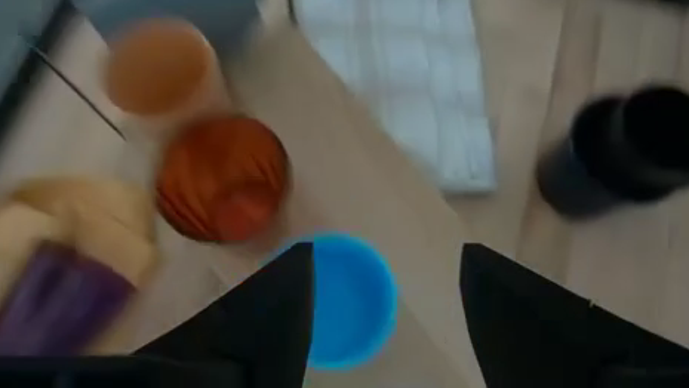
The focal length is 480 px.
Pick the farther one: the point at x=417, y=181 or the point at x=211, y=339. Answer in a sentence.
The point at x=417, y=181 sits farther back.
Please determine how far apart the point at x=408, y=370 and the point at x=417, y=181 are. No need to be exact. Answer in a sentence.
The distance is about 162 millimeters.
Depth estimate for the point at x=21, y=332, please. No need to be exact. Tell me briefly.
About 359 millimeters.
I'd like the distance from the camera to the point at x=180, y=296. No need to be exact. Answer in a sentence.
It's roughly 440 millimeters from the lens.
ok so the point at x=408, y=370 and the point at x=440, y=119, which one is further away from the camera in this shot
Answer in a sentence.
It would be the point at x=440, y=119.
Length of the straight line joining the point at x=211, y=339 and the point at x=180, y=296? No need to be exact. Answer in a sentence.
My estimate is 406 millimeters.
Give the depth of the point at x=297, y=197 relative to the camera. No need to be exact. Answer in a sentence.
The depth is 427 millimeters.
